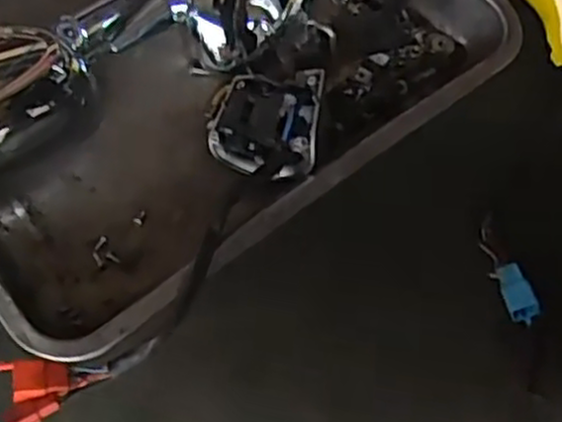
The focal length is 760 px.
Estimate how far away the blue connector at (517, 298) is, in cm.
46.8
